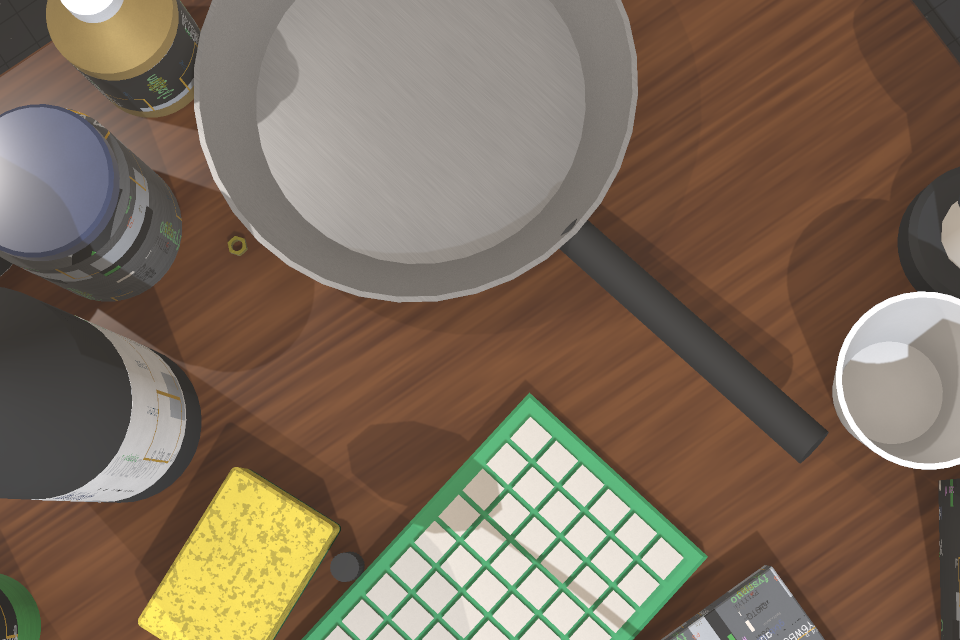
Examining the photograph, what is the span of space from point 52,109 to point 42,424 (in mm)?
193

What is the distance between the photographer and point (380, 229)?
0.912 meters

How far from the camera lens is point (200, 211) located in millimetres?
922

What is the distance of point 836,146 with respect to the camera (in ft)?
2.993

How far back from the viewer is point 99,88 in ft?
2.896

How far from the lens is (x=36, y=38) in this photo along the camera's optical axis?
5.587 ft

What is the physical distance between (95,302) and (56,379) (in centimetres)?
26.1

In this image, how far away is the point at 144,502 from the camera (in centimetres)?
90.3

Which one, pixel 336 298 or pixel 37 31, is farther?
pixel 37 31

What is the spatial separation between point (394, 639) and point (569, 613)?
94 millimetres

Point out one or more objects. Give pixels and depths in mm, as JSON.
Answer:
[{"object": "pan", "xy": [445, 155], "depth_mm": 916}, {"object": "cup", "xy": [904, 380], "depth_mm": 891}]

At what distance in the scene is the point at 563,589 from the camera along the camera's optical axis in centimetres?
87.5

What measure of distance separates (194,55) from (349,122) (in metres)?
0.093

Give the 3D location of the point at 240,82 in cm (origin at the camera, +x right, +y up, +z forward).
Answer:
(-13.4, 13.3, 91.3)

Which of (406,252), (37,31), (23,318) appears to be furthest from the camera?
(37,31)

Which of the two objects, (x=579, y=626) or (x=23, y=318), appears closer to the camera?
(x=23, y=318)

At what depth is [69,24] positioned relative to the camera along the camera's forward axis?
822 millimetres

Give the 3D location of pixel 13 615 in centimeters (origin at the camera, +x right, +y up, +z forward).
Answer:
(-24.4, -15.4, 85.4)
